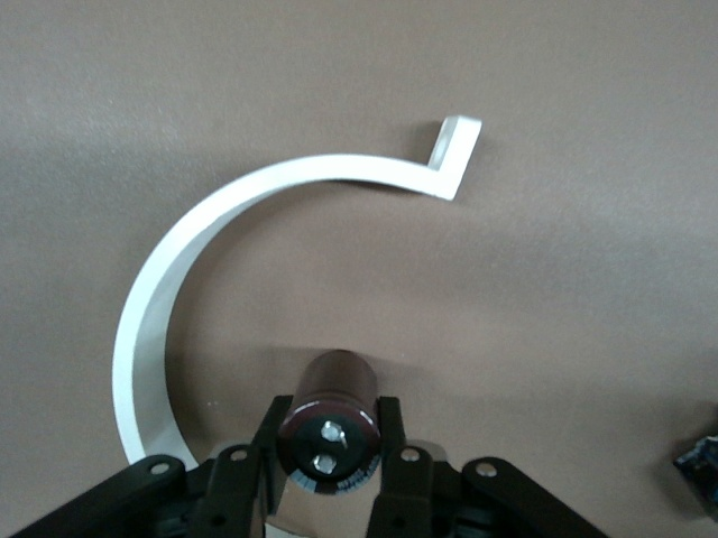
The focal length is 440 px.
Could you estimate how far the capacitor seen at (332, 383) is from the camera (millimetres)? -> 136 mm
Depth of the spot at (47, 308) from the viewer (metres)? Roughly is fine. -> 0.16 m
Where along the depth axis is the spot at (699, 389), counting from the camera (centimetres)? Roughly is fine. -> 17 cm
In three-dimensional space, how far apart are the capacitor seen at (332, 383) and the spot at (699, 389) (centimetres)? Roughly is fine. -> 15 cm
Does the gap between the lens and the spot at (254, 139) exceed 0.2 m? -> no
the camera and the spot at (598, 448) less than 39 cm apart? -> yes
